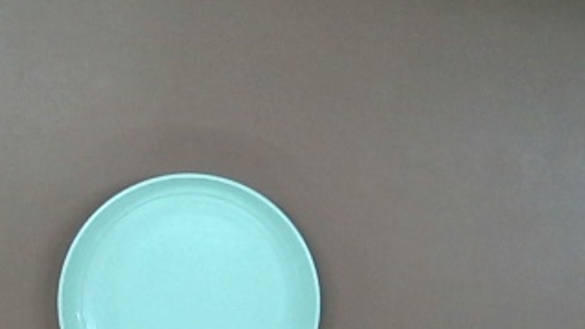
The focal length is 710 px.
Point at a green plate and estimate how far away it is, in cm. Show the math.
Pixel: (188, 283)
Endpoints: (57, 303), (319, 303)
Span in pixels = 319 − 57 = 262 px
Actual span ≈ 19.8 cm
Distance from the camera = focal length × actual span ÷ span in pixels = 710 × 19.8 ÷ 262 = 53.7 cm
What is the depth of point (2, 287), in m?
0.563
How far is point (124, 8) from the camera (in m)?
0.540
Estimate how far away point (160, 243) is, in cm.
55.3
